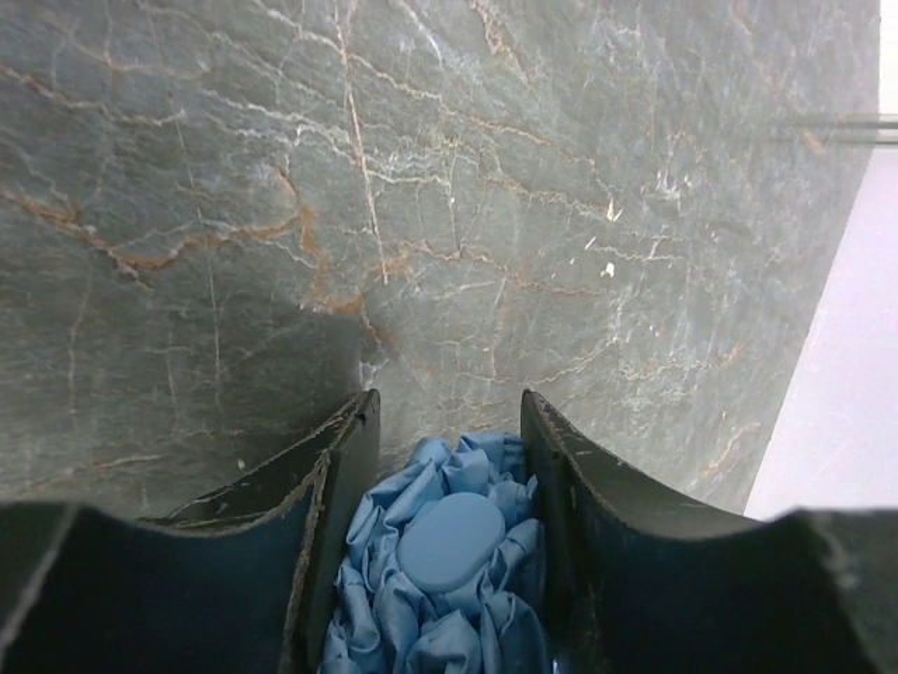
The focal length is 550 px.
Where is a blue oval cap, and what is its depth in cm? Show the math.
Location: (451, 541)
Edges: (411, 581), (490, 501)
Size in pixels = √((490 − 411)² + (581 − 501)²) = 112 px
Actual size ≈ 1.9 cm
Depth = focal length × actual size / size in pixels = 550 × 1.9 / 112 = 9.3 cm
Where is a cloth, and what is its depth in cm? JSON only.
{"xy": [394, 628], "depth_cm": 8.4}
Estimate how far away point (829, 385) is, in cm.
61.9
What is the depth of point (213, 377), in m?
0.12
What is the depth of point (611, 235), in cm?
22.7
